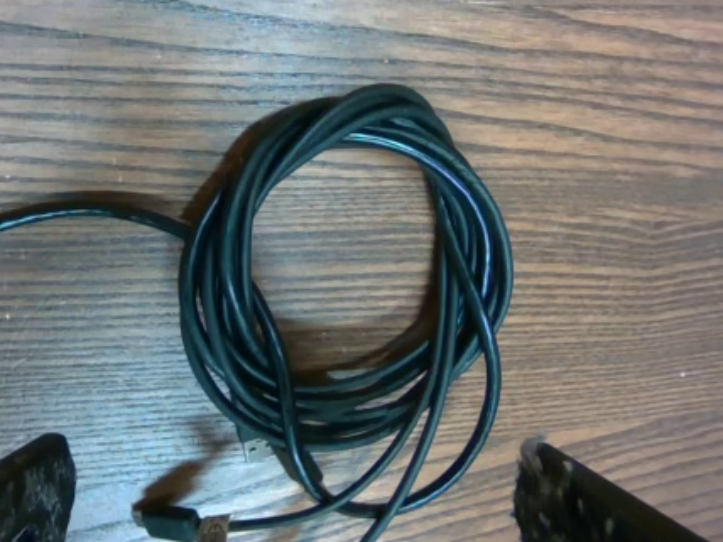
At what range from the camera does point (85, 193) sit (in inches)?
6.17

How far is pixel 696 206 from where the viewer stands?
0.23 metres

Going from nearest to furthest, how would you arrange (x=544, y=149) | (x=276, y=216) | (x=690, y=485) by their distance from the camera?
(x=276, y=216) → (x=544, y=149) → (x=690, y=485)

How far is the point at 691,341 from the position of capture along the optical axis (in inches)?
9.90

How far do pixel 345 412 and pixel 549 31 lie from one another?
145 millimetres

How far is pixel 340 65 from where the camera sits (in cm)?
17.1

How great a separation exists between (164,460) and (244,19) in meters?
0.15

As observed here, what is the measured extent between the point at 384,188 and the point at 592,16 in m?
0.09

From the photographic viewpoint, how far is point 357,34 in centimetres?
17.0

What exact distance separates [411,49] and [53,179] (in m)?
0.12

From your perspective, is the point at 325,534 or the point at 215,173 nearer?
the point at 215,173

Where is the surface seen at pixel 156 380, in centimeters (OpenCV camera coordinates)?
(-7.0, 3.7, 18.0)

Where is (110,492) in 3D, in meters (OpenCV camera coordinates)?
(-0.089, 0.079, 0.186)

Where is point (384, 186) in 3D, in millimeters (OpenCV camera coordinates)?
(7, -28, 187)

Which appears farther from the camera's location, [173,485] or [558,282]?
[558,282]

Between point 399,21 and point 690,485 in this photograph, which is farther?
point 690,485

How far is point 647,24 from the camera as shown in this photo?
20.1 cm

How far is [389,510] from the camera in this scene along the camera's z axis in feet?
0.62

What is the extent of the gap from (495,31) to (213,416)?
0.16 m

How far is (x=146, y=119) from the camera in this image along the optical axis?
0.514 ft

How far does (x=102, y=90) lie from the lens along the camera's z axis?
0.15 metres

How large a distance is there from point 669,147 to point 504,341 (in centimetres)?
9.5

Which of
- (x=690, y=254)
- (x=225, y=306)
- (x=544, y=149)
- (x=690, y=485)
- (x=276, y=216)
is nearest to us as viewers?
(x=225, y=306)
